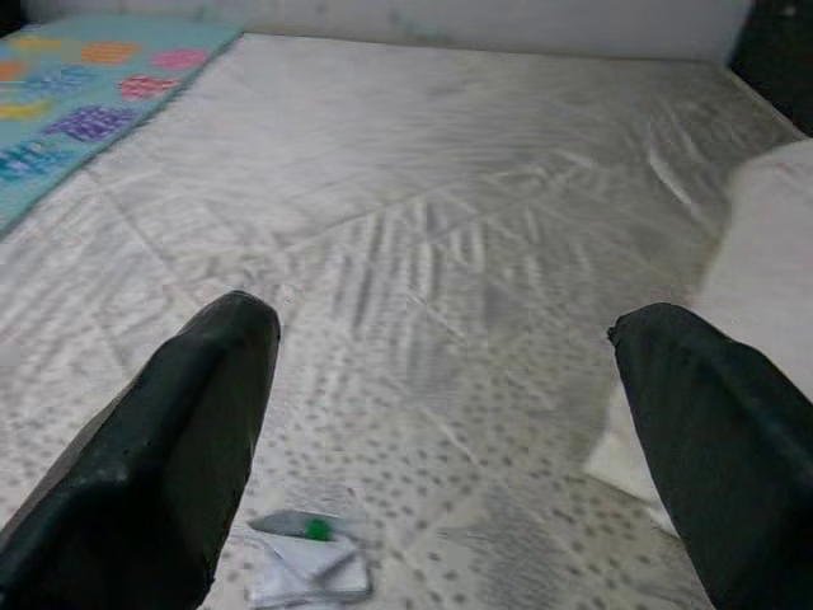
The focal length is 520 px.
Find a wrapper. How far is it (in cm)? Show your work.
Pixel: (309, 562)
Opposite edges: (254, 559), (366, 559)
Apparent span = 366 - 254 = 112 px
Physical span: about 8.5 cm
Depth = focal length * physical span / apparent span = 520 * 8.5 / 112 = 39.5 cm
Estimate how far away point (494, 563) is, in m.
0.396
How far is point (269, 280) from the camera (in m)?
0.626
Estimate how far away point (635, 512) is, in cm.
42.9
